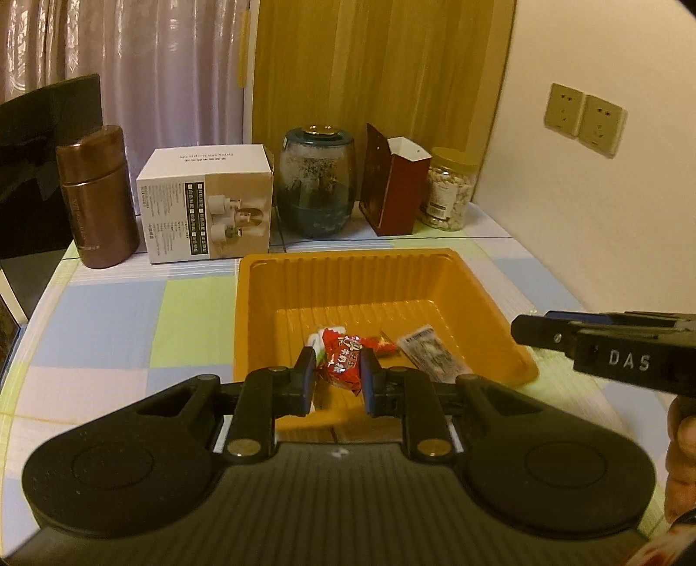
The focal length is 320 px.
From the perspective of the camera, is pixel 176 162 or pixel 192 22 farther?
pixel 192 22

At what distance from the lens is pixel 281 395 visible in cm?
9.5

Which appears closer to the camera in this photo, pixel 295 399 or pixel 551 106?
pixel 295 399

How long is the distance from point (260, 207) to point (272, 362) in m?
0.206

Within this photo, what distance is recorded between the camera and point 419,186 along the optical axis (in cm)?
49.1

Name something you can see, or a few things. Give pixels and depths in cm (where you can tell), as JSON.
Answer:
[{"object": "red snack packet", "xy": [344, 364], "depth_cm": 30.1}, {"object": "dark glass jar", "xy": [318, 183]}, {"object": "orange plastic tray", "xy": [379, 279], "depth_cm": 39.3}, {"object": "grey-white packet", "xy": [431, 353], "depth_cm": 32.3}, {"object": "white box", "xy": [209, 205], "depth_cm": 38.9}, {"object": "red-white packet", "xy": [326, 340], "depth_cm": 32.0}]

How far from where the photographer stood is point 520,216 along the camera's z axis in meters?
0.581

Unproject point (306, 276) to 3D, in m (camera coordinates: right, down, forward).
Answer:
(-0.039, -0.001, 0.371)

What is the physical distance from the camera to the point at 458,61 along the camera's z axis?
496 millimetres

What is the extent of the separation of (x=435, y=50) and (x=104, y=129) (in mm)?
562

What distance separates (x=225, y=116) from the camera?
1142mm

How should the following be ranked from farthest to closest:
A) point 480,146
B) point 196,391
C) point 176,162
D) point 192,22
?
point 192,22 > point 480,146 > point 176,162 > point 196,391

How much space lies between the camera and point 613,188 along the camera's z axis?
1.192 ft

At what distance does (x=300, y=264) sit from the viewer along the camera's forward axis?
36.4cm

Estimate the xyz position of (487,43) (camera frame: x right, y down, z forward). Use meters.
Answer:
(0.296, -0.468, 0.477)

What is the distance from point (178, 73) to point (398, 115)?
99.5 cm

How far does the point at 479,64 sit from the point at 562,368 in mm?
569

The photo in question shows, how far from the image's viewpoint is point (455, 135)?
59.8 cm
